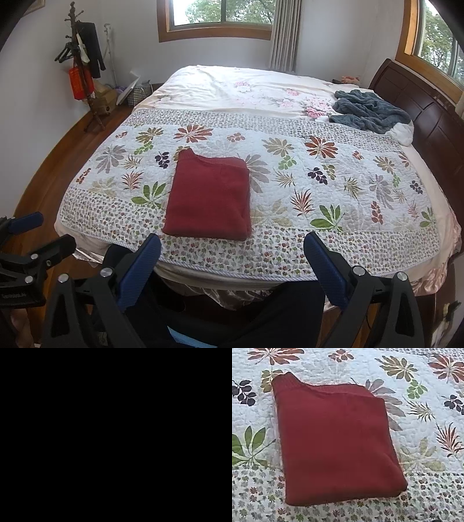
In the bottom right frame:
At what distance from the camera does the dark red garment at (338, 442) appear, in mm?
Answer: 511 mm
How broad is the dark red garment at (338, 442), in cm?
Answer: 23.2 cm
